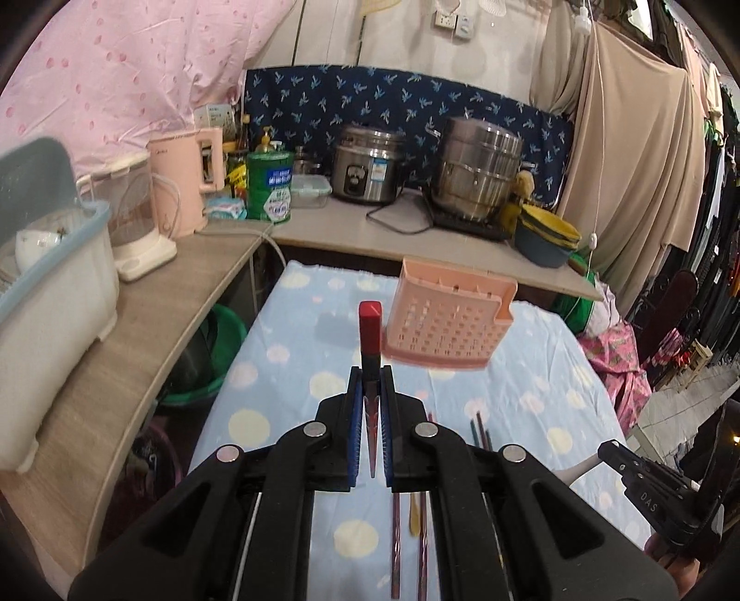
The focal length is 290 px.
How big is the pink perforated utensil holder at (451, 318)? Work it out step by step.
True size ≈ 16.0 cm
Opposite edges: (440, 368), (461, 267)
Apparent size = sqrt((461 - 440)^2 + (368 - 267)^2) = 103 px
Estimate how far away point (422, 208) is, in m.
1.02
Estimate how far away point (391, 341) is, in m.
0.42
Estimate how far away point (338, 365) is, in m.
0.40
